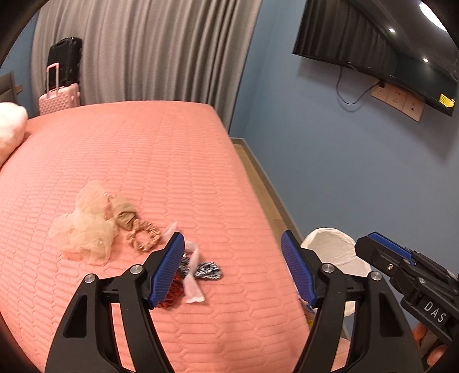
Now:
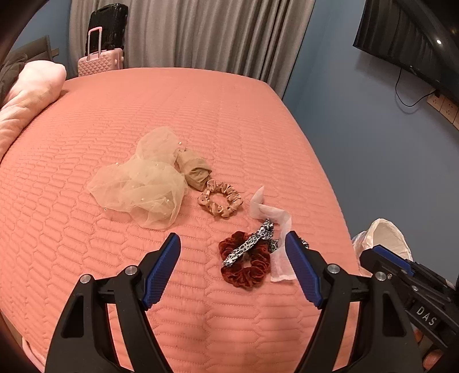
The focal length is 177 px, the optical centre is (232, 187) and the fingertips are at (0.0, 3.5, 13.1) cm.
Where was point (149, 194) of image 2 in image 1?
[88, 238]
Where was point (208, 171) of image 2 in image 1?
[133, 212]
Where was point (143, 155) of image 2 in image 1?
[80, 207]
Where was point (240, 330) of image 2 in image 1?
[165, 341]
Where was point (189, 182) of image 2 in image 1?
[119, 224]
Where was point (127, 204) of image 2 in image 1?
[77, 246]
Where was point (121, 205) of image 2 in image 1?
[73, 247]
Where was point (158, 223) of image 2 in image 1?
[99, 259]
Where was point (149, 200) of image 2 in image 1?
[89, 243]
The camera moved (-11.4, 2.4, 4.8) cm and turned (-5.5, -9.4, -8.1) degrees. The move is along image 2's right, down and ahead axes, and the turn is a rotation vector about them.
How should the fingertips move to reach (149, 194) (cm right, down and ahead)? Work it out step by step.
Match in image 1: (88, 238)
Lens distortion: too large to triangulate
Depth by eye: about 23.2 cm
Right of the camera: about -11.9 cm
Down from the camera: about 1.1 cm
From the fingertips = (right, down, depth) - fingertips = (-11.9, 1.1, 23.2) - (0.0, 3.5, 13.1) = (-11.9, -2.4, 10.1) cm
Between the fingers? no
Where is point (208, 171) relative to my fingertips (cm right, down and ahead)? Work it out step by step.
Match in image 1: (133, 212)
Lens distortion: too large to triangulate
Depth by eye: about 31.7 cm
Right of the camera: about -4.5 cm
Down from the camera: about -2.9 cm
From the fingertips = (right, down, depth) - fingertips = (-4.5, -2.9, 31.7) - (0.0, 3.5, 13.1) = (-4.5, -6.4, 18.6) cm
Between the fingers? no
